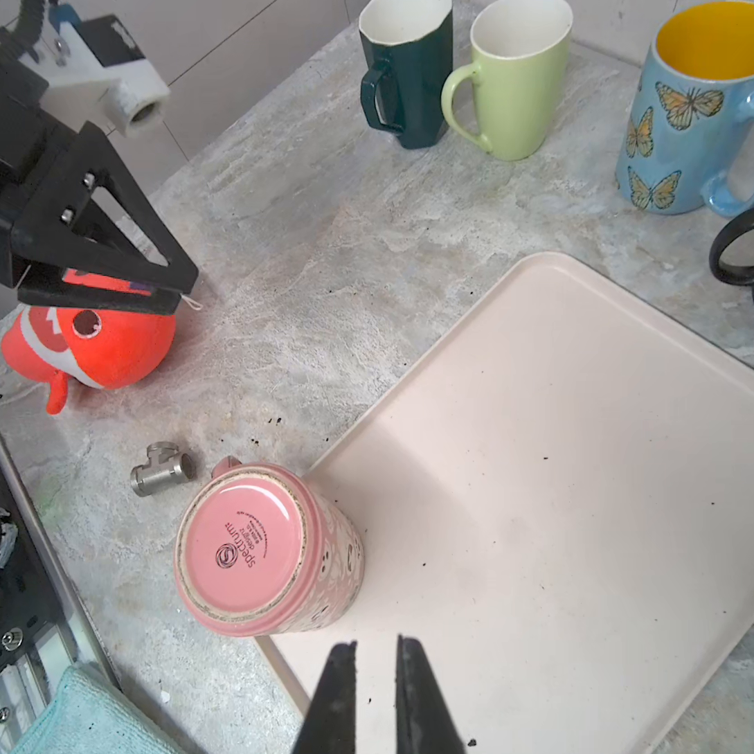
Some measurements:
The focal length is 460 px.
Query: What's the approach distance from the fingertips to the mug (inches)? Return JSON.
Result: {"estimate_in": 5.0}
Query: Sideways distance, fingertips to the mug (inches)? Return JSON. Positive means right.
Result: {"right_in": -2.2}
